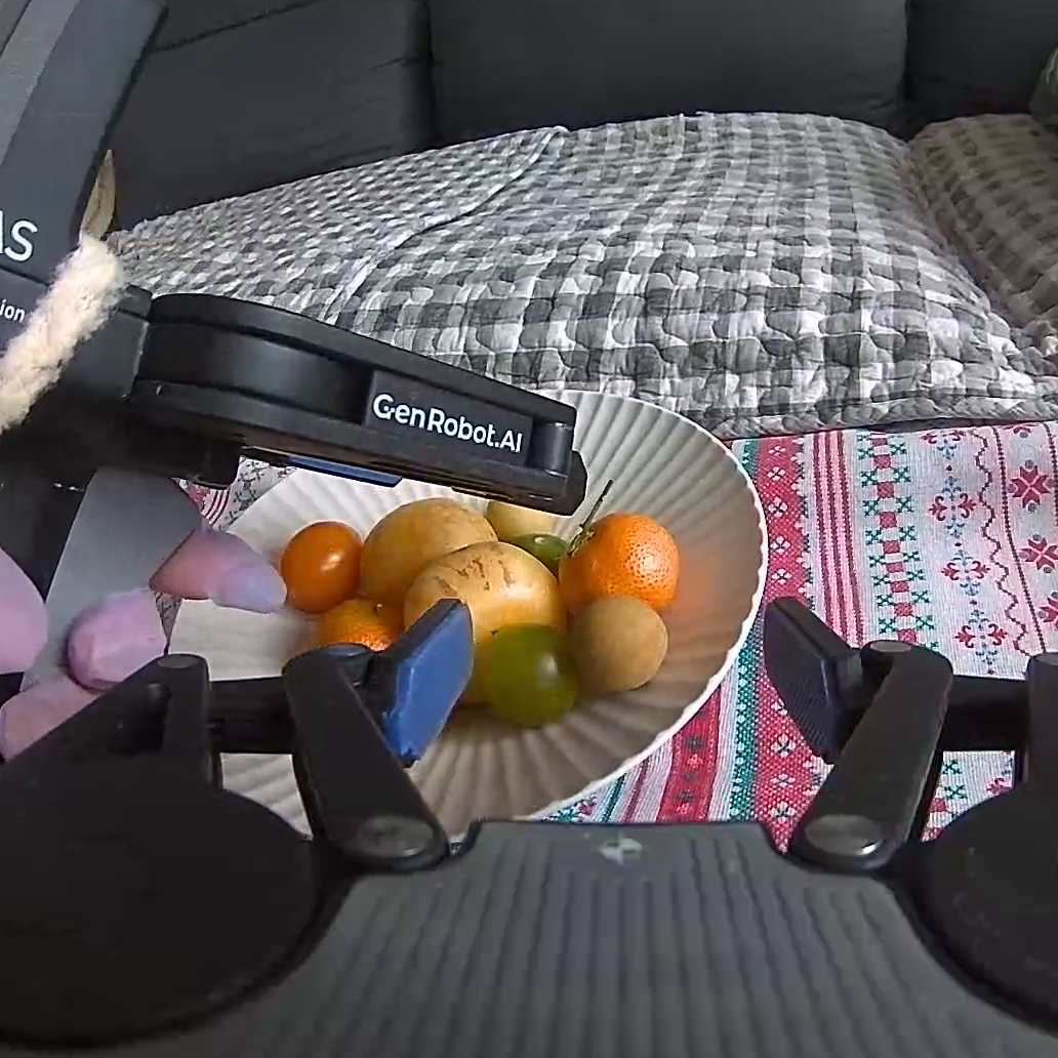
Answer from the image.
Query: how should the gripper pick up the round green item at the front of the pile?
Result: Close gently around its sides and lift slowly, since it looks smooth and could slip or bruise.
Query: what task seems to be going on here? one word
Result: sorting
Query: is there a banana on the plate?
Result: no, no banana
Query: Do you know how wide the brown round fruit near x=618, y=643 is? Measure in centimeters. Return JSON.
Result: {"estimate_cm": 2.7}
